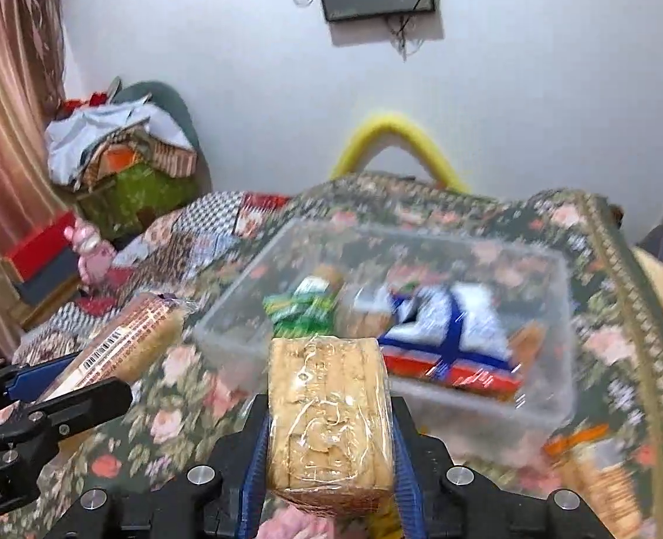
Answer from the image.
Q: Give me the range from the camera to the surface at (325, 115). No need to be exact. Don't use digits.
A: One hundred thirty-nine centimetres.
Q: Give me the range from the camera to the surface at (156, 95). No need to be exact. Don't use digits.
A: One hundred forty-three centimetres.
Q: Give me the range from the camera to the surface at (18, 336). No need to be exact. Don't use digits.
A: Seventy-seven centimetres.
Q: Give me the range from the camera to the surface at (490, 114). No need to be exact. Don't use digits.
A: One hundred eighteen centimetres.
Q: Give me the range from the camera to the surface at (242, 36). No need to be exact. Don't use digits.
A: One hundred twenty-seven centimetres.
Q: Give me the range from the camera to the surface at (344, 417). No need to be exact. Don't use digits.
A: Ten centimetres.
